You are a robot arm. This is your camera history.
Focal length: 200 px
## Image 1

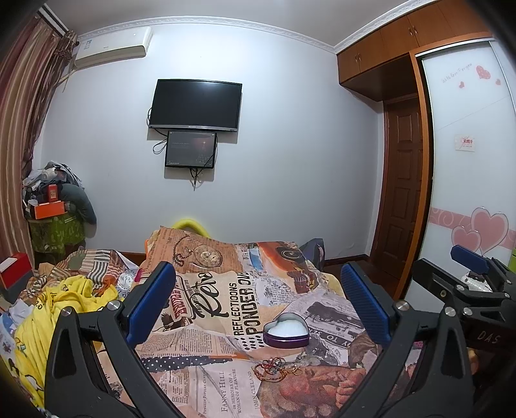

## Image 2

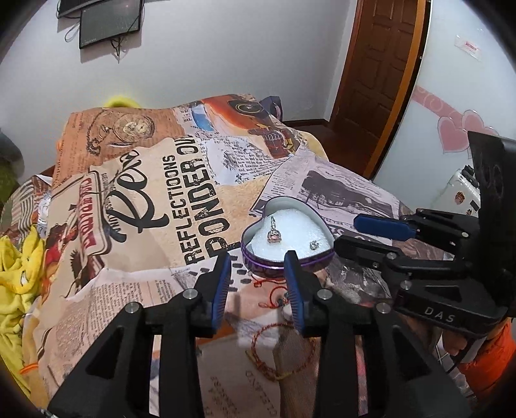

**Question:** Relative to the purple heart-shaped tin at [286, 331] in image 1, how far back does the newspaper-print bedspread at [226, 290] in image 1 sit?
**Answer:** 0.177m.

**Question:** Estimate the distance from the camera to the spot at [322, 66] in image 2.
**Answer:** 1.547m.

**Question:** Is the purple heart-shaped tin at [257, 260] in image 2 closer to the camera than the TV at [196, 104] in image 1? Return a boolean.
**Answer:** True

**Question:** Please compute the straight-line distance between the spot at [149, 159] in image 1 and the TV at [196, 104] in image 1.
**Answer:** 0.578m.

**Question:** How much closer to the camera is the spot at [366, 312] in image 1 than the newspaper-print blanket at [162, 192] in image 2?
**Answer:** 0.199m.

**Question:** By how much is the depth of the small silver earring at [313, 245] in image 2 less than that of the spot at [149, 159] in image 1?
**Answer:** 1.200m.

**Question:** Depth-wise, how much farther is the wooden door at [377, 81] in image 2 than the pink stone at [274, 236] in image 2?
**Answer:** 1.099m.

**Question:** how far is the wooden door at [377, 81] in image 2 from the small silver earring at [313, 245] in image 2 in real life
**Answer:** 1.953m.

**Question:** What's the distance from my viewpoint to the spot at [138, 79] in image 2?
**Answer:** 0.893m.

